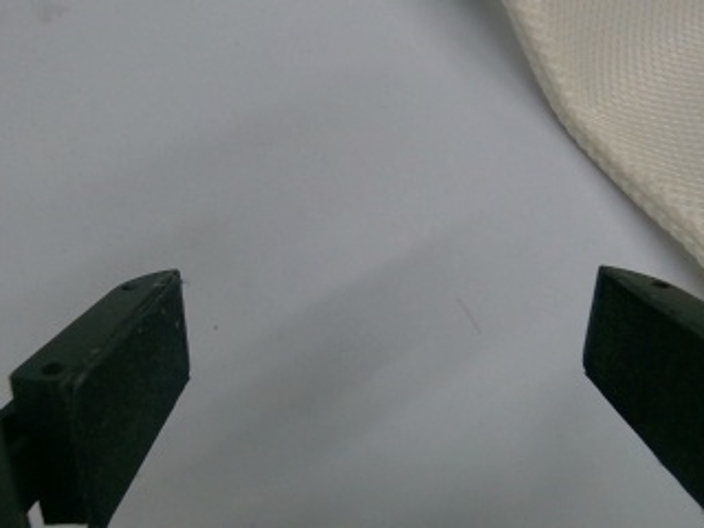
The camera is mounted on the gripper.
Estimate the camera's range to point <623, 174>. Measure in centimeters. 18.3 centimeters
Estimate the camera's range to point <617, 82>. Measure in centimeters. 19.4 centimeters
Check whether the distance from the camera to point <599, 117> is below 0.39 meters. yep
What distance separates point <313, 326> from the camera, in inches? 6.3 inches
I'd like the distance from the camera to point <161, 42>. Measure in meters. 0.211 meters
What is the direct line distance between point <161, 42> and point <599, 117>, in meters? 0.188 meters
